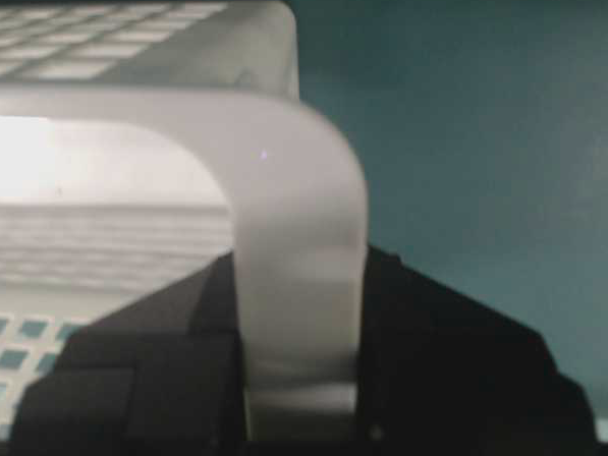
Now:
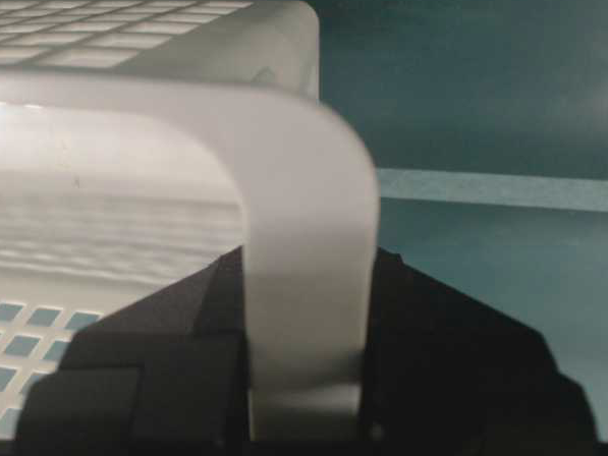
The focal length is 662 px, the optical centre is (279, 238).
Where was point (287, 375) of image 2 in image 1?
moved
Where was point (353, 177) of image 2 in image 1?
moved
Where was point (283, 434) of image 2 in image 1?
moved
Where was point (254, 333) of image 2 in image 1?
moved
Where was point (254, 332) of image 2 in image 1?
moved
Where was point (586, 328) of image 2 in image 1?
out of view
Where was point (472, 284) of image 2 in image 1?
out of view
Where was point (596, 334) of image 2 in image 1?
out of view
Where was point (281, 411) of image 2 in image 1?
moved
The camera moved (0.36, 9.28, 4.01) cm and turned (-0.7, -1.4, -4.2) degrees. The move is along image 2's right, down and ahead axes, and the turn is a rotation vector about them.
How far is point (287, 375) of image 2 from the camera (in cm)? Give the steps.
Same point in image 1: it moved, so can't triangulate
Depth ≈ 10.5 cm
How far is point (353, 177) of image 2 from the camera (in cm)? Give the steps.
Same point in image 1: it moved, so can't triangulate
Depth ≈ 8.9 cm
